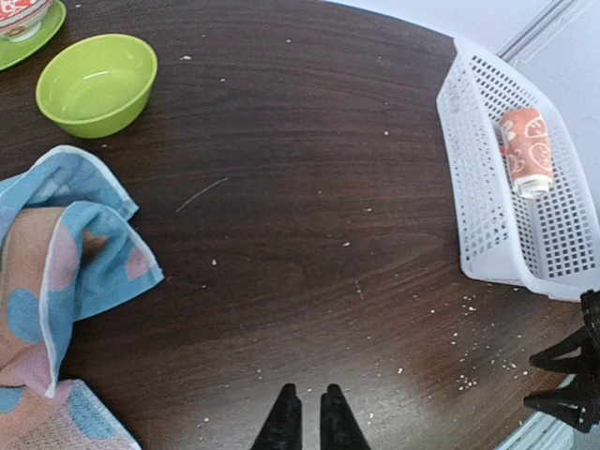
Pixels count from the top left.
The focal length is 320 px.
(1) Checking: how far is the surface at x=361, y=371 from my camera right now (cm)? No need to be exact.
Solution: 26
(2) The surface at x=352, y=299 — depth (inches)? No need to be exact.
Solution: 11
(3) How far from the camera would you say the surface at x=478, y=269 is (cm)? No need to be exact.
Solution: 30
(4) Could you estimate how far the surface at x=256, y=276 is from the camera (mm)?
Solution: 256
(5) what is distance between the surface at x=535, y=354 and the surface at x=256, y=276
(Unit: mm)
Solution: 288
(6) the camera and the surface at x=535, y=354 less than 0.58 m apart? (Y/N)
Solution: Y
